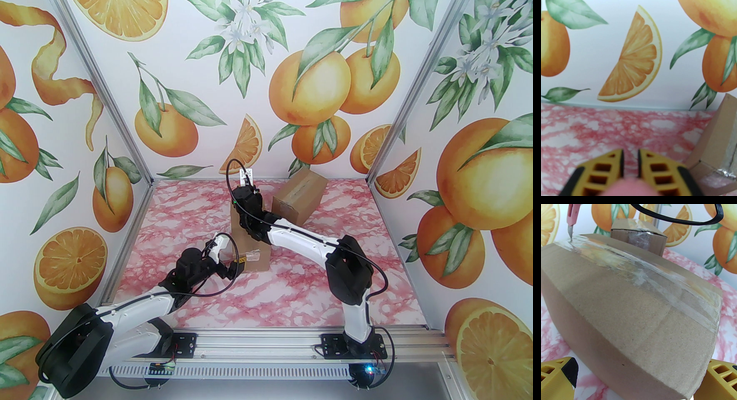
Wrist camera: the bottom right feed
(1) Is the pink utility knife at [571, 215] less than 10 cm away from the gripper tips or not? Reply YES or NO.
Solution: NO
